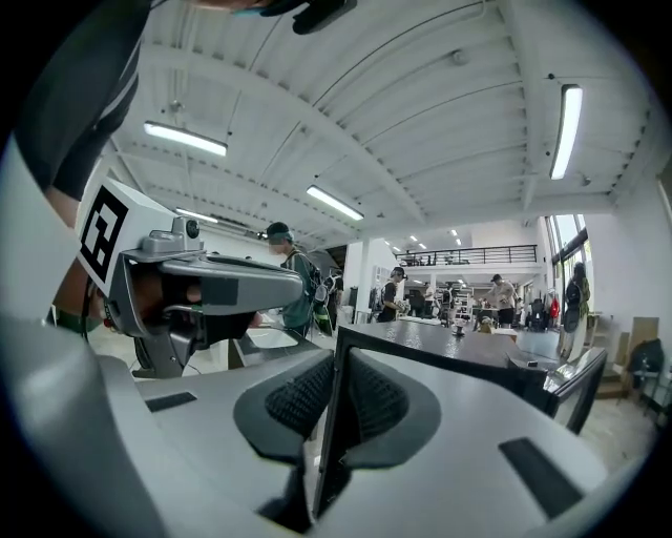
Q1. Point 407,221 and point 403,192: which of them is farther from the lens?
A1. point 407,221

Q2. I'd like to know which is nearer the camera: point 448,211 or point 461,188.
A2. point 461,188

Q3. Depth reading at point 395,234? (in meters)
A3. 4.09

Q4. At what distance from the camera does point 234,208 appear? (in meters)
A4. 3.95

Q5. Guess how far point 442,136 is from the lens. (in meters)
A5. 1.45

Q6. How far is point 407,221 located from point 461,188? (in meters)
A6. 1.57

